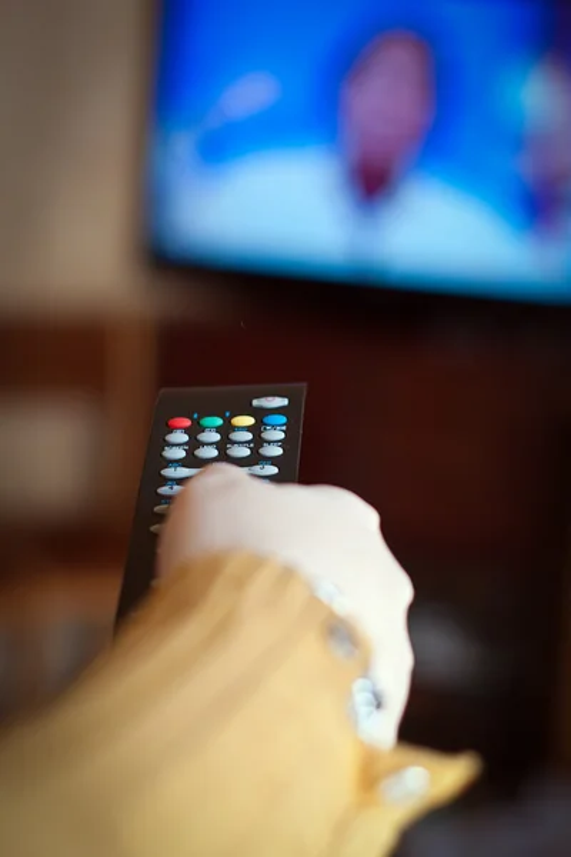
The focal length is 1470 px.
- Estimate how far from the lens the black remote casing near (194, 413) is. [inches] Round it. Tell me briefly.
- Looking through the camera, the black remote casing near (194, 413) is about 19 inches away.
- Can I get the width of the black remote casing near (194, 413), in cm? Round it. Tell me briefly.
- For the black remote casing near (194, 413), the width is 5 centimetres.
